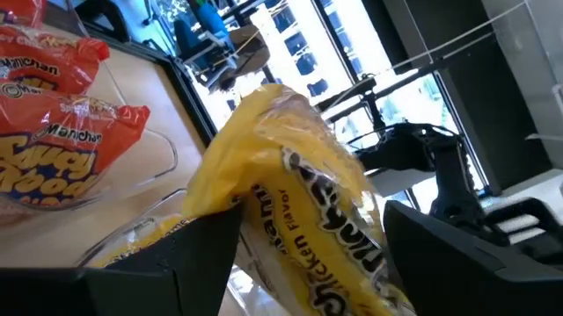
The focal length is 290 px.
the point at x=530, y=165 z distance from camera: 323 centimetres
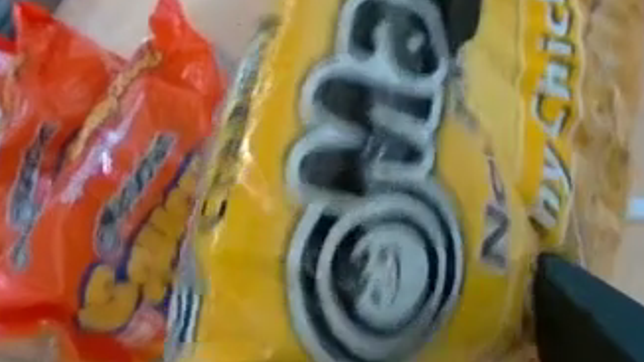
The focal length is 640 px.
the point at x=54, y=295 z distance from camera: 21 centimetres
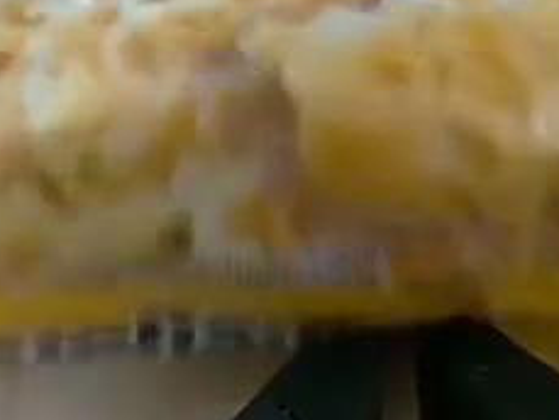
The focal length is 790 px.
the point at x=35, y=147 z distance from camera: 7 centimetres
